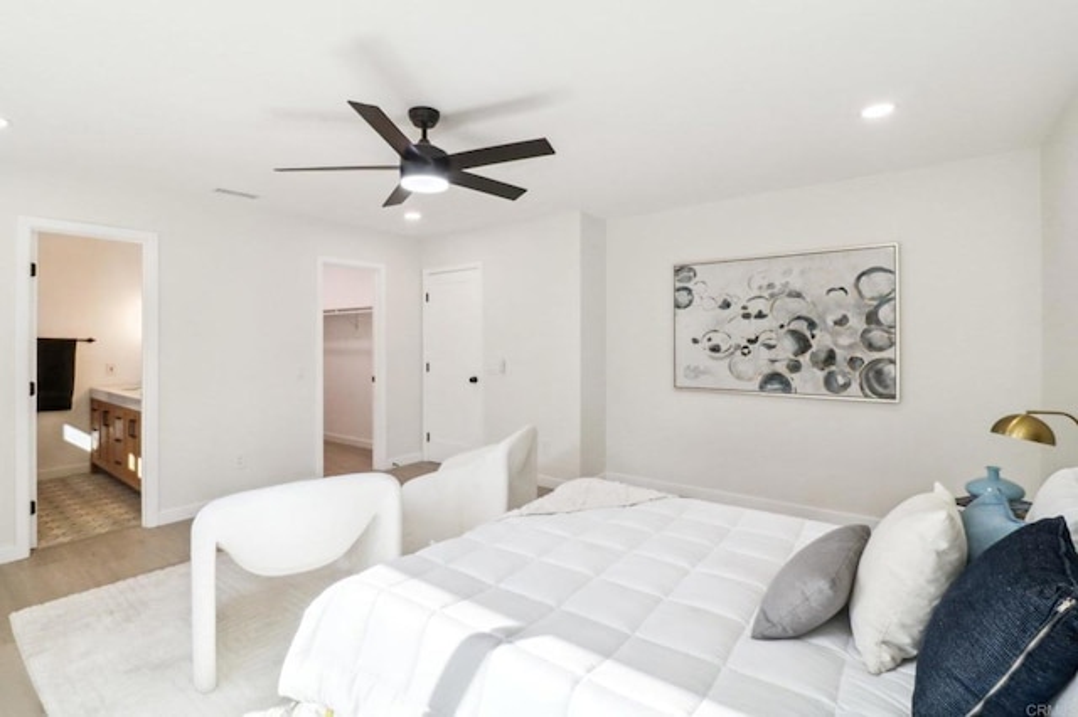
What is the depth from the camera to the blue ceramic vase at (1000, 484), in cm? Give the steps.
Edges: (965, 486), (1025, 491)
Actual span across the view ≈ 26.8 cm
Apparent span = √((1025 − 965)² + (491 − 486)²) = 60 px
Focal length ≈ 520 px
Distance = focal length × actual span / apparent span = 520 × 26.8 / 60 = 232.3 cm
